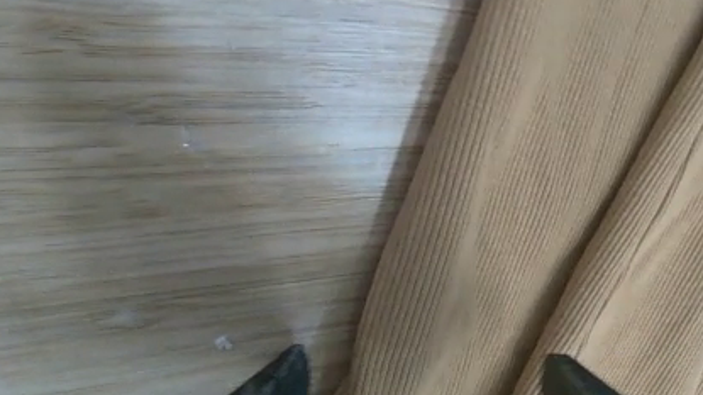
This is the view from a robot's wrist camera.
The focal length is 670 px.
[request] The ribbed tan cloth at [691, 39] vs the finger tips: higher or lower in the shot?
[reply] higher
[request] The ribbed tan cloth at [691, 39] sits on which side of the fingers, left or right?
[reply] right
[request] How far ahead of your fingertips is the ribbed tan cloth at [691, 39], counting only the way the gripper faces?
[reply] roughly 7.7 cm
